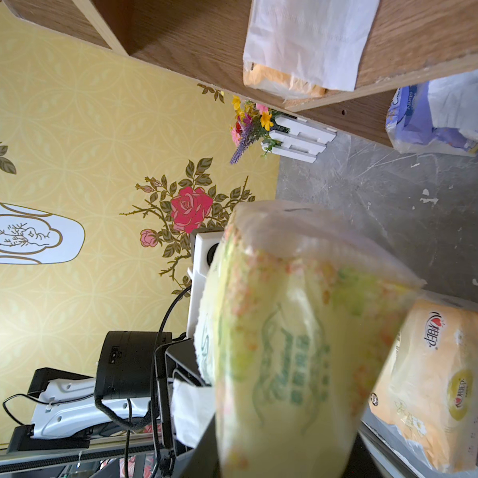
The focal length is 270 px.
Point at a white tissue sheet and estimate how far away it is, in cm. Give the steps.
Location: (306, 37)
Endpoints: (248, 26), (363, 46)
Apparent size = sqrt((363 - 248)^2 + (46 - 26)^2) = 117 px
Physical size ≈ 7.6 cm
Distance from the camera = focal length * physical size / apparent size = 270 * 7.6 / 117 = 17.5 cm
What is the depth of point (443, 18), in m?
0.112
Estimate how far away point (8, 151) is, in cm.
61.9
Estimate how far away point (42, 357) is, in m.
0.648
